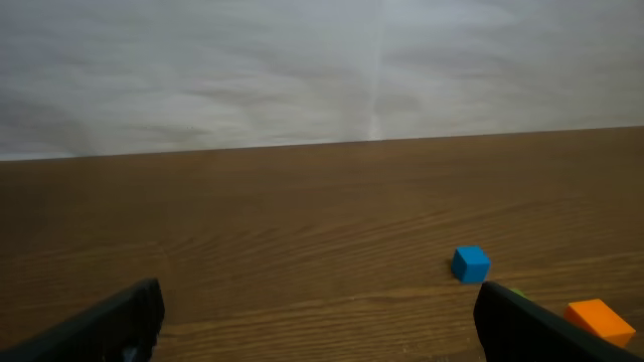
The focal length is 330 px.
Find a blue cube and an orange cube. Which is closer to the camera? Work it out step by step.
Blue cube: at (470, 261), depth ≈ 34.0 cm
Orange cube: at (589, 315), depth ≈ 22.3 cm
Comparison: 22.3 < 34.0
Closer to the camera: orange cube
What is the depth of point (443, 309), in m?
0.315
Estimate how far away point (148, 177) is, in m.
0.524
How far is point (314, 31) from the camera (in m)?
0.558
